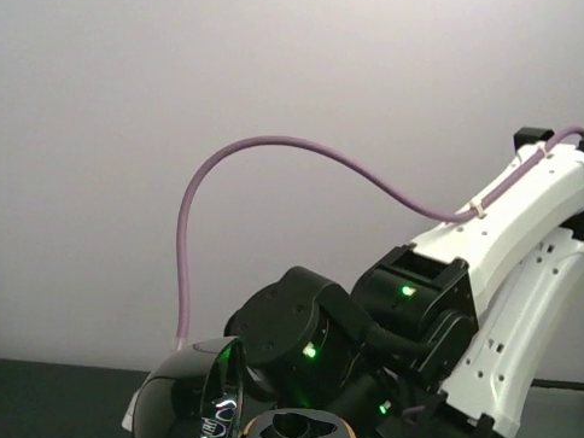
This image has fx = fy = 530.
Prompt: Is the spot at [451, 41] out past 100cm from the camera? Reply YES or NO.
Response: NO

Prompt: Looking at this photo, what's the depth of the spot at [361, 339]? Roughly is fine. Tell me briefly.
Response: Looking through the camera, the spot at [361, 339] is about 32cm away.

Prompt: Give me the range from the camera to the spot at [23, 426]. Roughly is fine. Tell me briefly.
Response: Measured from the camera, the spot at [23, 426] is 69cm away.

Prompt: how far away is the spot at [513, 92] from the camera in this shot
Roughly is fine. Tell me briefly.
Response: In this image, the depth of the spot at [513, 92] is roughly 69cm.

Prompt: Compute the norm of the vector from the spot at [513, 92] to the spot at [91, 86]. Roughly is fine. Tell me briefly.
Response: Measured in 3D, the distance from the spot at [513, 92] to the spot at [91, 86] is 58cm.

